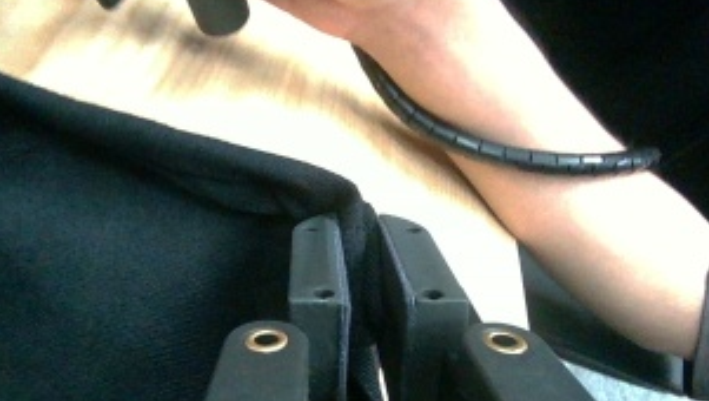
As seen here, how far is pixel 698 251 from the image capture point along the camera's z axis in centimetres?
29.1

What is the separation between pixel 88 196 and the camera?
139 millimetres

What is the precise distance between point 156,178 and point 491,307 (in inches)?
6.51

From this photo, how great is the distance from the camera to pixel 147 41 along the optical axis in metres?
0.226

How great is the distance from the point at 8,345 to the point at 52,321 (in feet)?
0.034

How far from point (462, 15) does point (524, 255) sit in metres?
0.143

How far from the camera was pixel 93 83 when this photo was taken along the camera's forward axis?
0.196 meters

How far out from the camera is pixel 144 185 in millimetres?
151

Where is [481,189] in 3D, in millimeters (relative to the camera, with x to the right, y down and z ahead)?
(67, -5, 281)

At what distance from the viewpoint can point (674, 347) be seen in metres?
0.304

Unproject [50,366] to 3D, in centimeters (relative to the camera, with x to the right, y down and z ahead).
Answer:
(-6.9, 3.8, 10.8)

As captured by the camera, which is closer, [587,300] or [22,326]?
[22,326]

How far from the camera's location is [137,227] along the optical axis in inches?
5.62

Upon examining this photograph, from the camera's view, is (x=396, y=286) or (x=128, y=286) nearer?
(x=396, y=286)

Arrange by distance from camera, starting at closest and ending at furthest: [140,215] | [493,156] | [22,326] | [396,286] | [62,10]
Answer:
[396,286] → [22,326] → [140,215] → [62,10] → [493,156]

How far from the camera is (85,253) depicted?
0.420 feet

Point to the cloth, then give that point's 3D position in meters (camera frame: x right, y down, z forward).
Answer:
[41, 239], at (-0.079, 0.010, 0.122)
